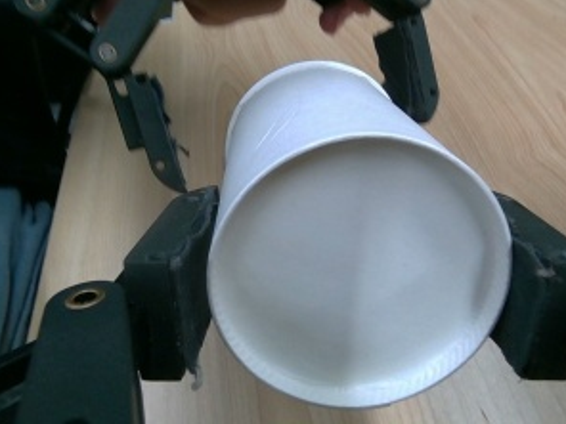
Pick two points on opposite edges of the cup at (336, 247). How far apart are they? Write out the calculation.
Physical size ≈ 5.2 cm
Edge pixels: (237, 356), (435, 141)
Apparent size = sqrt((435 - 237)^2 + (356 - 141)^2) = 292 px
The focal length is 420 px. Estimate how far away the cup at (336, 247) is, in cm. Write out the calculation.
Depth = focal length * physical size / apparent size = 420 * 5.2 / 292 = 7.5 cm
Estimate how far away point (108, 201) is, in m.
0.276
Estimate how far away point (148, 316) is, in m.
0.070
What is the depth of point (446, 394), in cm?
17.7
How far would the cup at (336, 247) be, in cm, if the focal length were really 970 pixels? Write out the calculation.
Depth = focal length * physical size / apparent size = 970 * 5.2 / 292 = 17.3 cm
